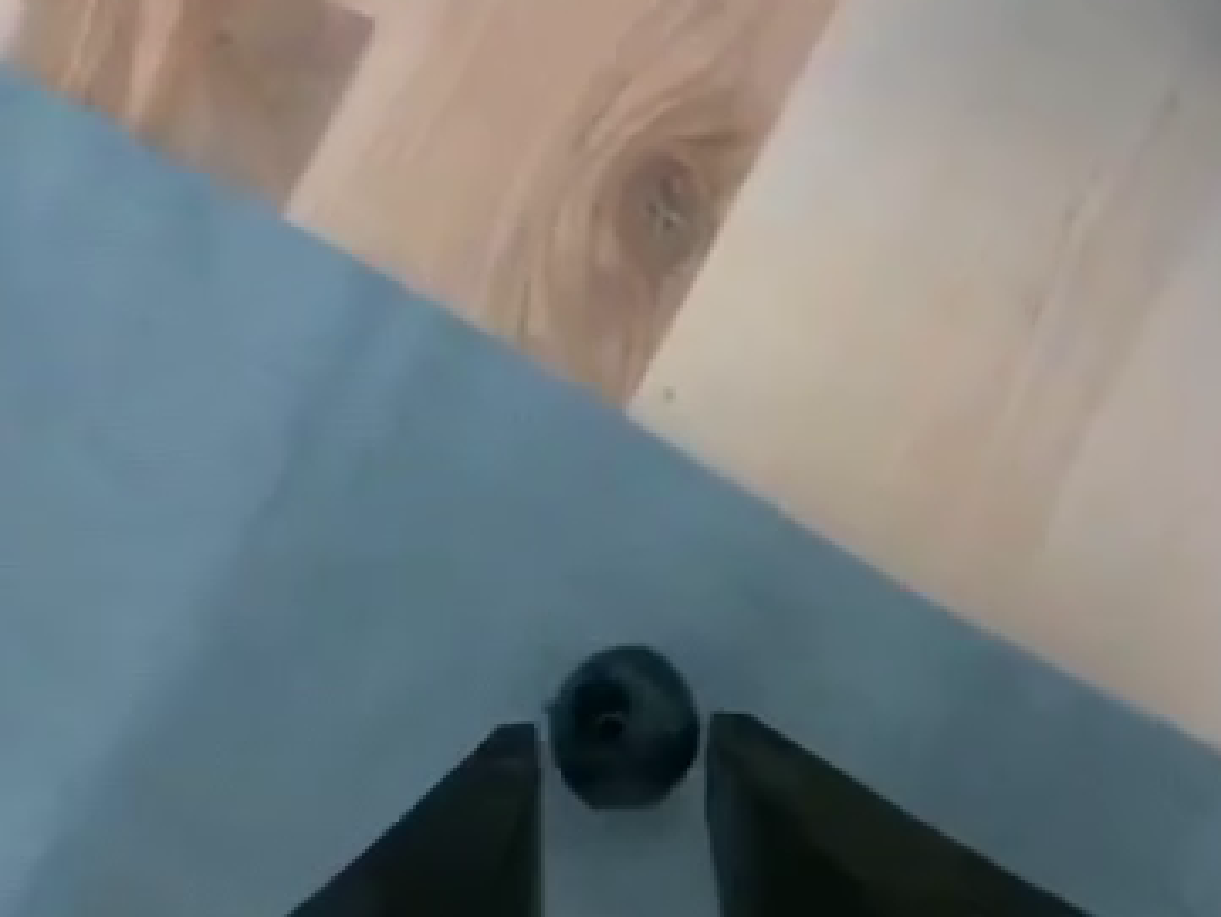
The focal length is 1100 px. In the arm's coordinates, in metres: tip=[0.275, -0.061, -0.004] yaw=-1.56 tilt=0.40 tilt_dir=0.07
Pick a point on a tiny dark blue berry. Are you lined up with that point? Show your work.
Tiny dark blue berry: pixel (613, 719)
Spot straight below the gripper: (619, 765)
Error right in the picture ≈ 0.000 m
Error up in the picture ≈ 0.005 m
Picture right, in the arm's axes = (cos(yaw), sin(yaw)) = (cos(-1.56), sin(-1.56)) = (0.011, -1.000)
Picture up, in the arm's axes = (-sin(yaw), cos(yaw)) = (1.000, 0.011)
Move = error right × picture right + error up × picture up = 0.000 × (0.011, -1.000) + 0.005 × (1.000, 0.011) = (0.005, 0.000) m
Goal = tip + move = (0.275, -0.061) + (0.005, 0.000) = (0.280, -0.061) m
Length of the move = √(0.005² + 0.000²) = 0.005 m
Lined up (within 0.02 m)? 0.005 < 0.02, so yes
